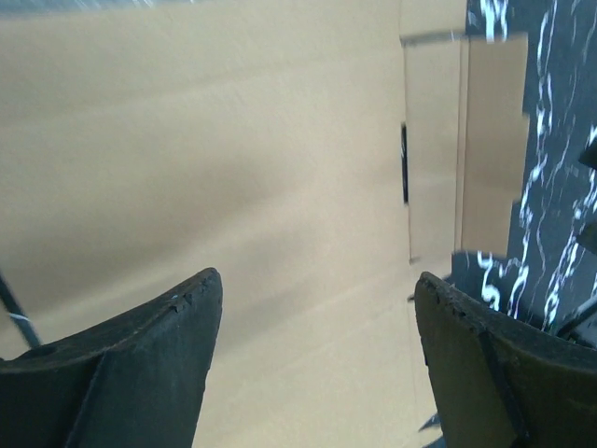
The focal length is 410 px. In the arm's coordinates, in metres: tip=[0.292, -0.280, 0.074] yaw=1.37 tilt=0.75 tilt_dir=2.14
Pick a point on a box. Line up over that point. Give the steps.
Box: at (167, 139)
Spot straight below the gripper: (251, 227)
Gap right in the picture: about -0.033 m
Gap up in the picture: about 0.044 m
Picture right, in the arm's axes = (cos(yaw), sin(yaw)) = (cos(1.37), sin(1.37)) = (0.199, 0.980)
Picture up, in the arm's axes = (-sin(yaw), cos(yaw)) = (-0.980, 0.199)
Move = gap right * picture right + gap up * picture up = -0.033 * (0.199, 0.980) + 0.044 * (-0.980, 0.199) = (-0.050, -0.024) m
New position = tip + move = (0.292, -0.280) + (-0.050, -0.024) = (0.242, -0.304) m
Distance to move = sqrt((-0.050)^2 + (-0.024)^2) = 0.055 m
Already lined up (within 0.02 m)? 0.055 >= 0.02, so no
